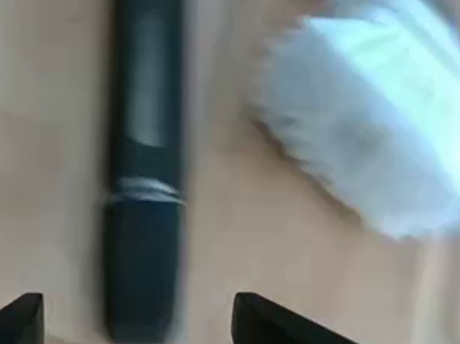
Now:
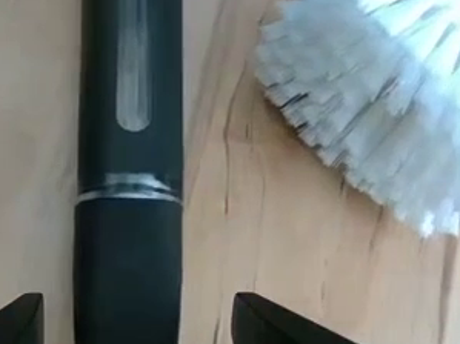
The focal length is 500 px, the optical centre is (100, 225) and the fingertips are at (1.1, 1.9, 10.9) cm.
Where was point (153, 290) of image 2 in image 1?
[164, 276]
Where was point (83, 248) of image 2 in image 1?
[108, 239]
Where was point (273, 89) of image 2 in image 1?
[265, 113]
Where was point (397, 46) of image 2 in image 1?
[368, 83]
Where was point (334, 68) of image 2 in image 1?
[317, 99]
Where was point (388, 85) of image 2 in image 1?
[361, 115]
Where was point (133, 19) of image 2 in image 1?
[149, 53]
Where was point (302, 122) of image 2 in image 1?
[290, 141]
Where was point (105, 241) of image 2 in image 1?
[125, 235]
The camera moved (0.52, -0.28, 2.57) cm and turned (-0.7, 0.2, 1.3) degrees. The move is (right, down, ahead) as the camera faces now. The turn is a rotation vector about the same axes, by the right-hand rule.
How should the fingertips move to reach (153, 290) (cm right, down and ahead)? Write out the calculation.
In image 1: (164, 276)
Lens distortion: small
Without the rotation = (164, 276) rotated by (0.7, -0.2, -1.3) degrees = (163, 268)
Shift in y = 268 − 290 = -22 px
Pixels from centre = 268 − 225 = 43 px
Depth = (focal length × move down − pixels from centre × move ahead) / shift = (500 × (-0.28) − 43 × 2.57) / (-22) = (-140 − 110.51) / (-22) = -250.51 / (-22) = 11.4 cm
Right of the camera = (x − centre x) × depth / focal length = (153 − 100) × 11.4 / 500 = 1.2 cm
Down from the camera = (y − centre y) × depth / focal length = (290 − 225) × 11.4 / 500 = 1.5 cm
From the fingertips = (right, down, depth) − fingertips = (1.2, 1.5, 11.4) − (1.1, 1.9, 10.9) = (0.1, -0.4, 0.5) cm
Between the fingers? maybe
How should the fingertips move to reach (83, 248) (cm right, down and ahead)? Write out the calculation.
In image 1: (108, 239)
Lens distortion: small
Without the rotation = (108, 239) rotated by (0.7, -0.2, -1.3) degrees = (106, 233)
Shift in x = 106 − 83 = 23 px
Pixels from centre = 106 − 100 = 6 px
Depth = (focal length × move right − pixels from centre × move ahead) / shift = (500 × 0.52 − 6 × 2.57) / 23 = (260 − 15.42) / 23 = 244.58 / 23 = 10.6 cm
Right of the camera = (x − centre x) × depth / focal length = (83 − 100) × 10.6 / 500 = -0.4 cm
Down from the camera = (y − centre y) × depth / focal length = (248 − 225) × 10.6 / 500 = 0.5 cm
From the fingertips = (right, down, depth) − fingertips = (-0.4, 0.5, 10.6) − (1.1, 1.9, 10.9) = (-1.5, -1.4, -0.3) cm
Between the fingers? maybe
